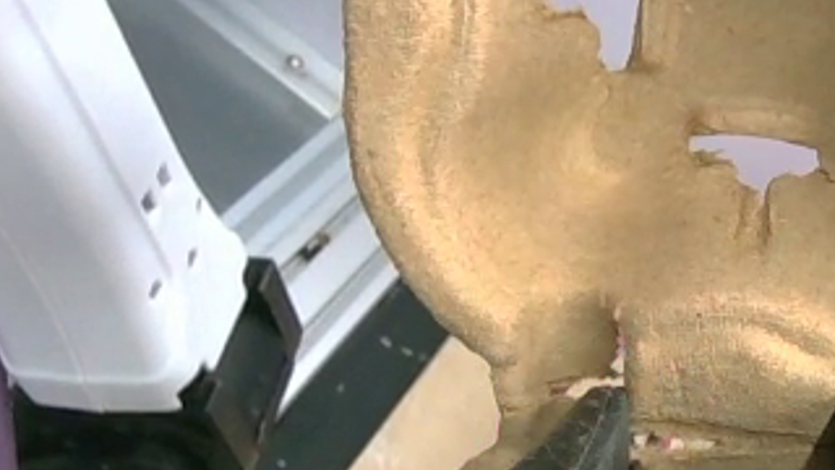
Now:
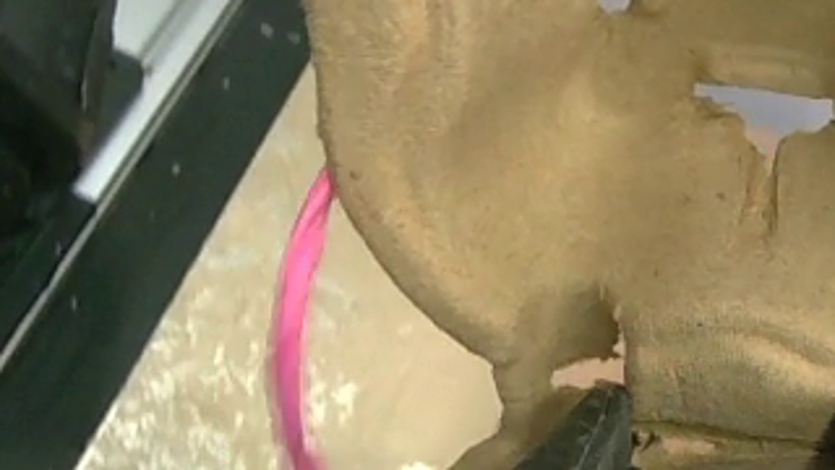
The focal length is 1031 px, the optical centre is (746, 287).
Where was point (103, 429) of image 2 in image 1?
out of view
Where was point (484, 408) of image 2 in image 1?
out of view
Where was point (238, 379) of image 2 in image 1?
out of view
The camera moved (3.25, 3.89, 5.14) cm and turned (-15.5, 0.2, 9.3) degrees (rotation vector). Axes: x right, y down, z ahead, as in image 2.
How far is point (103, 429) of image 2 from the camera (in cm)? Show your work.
In image 1: out of view, so can't triangulate
Estimated depth ≈ 39.1 cm
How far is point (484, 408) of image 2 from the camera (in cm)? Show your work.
In image 1: out of view, so can't triangulate
Estimated depth ≈ 47.9 cm
